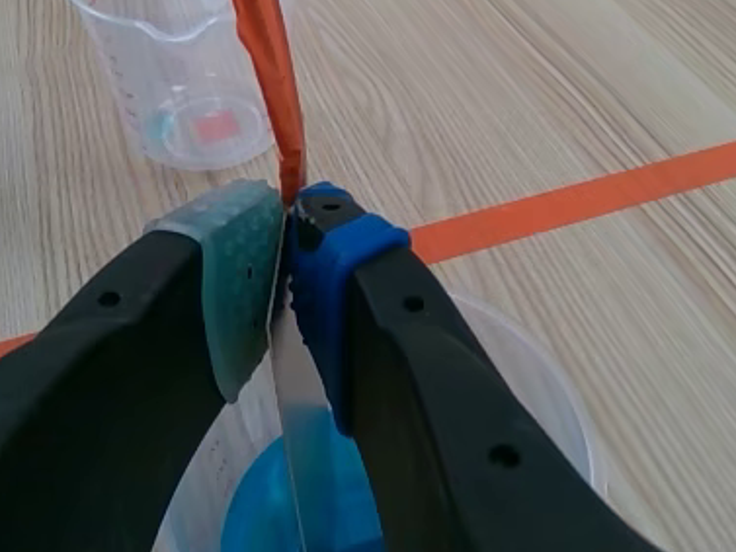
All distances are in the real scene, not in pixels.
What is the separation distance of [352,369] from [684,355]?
218 millimetres

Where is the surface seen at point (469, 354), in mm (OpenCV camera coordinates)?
(10, 8, 80)

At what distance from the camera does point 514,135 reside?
0.364 m

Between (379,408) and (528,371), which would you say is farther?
(528,371)

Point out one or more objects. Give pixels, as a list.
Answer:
- blue liquid [305,529]
- plate [293,455]

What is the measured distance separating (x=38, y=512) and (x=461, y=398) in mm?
40

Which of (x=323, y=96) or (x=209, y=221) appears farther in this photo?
(x=323, y=96)

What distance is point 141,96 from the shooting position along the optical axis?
0.316 meters

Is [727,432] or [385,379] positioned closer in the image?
[385,379]

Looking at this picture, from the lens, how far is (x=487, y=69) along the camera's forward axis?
0.397m

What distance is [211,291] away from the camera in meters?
0.105

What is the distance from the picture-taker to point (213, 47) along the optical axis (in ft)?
0.984

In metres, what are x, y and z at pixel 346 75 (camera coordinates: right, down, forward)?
(-0.011, -0.106, 0.395)

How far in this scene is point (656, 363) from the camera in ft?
0.937

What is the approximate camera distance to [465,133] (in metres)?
0.365

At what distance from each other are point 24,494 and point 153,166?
11.75 inches

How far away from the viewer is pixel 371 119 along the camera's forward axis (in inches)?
14.66

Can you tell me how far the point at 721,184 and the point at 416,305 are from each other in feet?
0.967
